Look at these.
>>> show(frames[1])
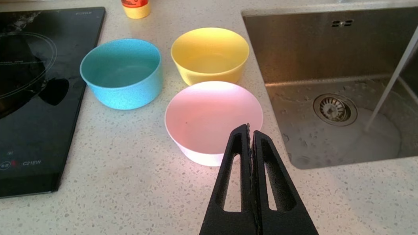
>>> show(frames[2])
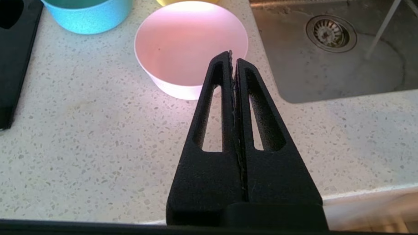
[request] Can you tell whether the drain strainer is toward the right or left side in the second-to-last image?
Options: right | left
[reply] right
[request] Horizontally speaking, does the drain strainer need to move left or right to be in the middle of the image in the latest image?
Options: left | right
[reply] left
